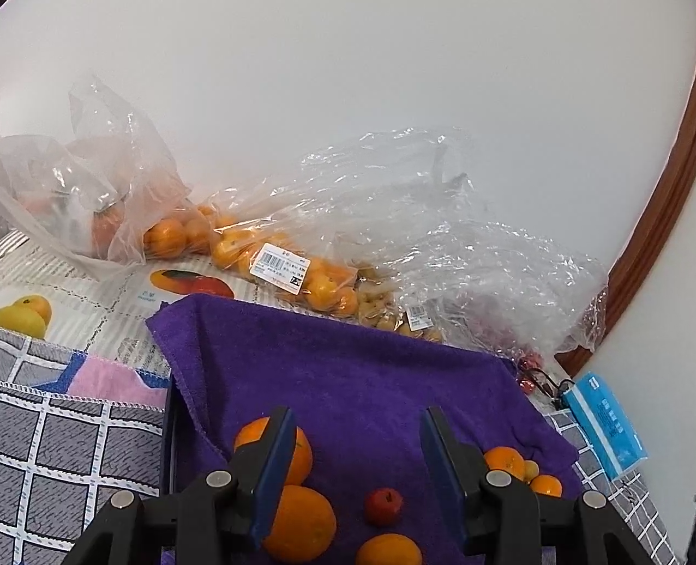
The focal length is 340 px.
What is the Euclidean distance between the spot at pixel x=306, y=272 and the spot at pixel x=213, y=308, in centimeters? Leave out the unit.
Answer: 12.6
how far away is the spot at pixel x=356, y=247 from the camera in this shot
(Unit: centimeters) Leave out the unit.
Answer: 37.0
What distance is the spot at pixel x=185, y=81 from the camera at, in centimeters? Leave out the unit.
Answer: 30.6
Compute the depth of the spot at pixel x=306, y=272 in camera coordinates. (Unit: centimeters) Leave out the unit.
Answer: 33.4
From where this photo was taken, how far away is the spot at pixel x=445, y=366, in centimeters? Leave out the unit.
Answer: 32.2
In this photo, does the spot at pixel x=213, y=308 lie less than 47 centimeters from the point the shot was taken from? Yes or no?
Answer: Yes.
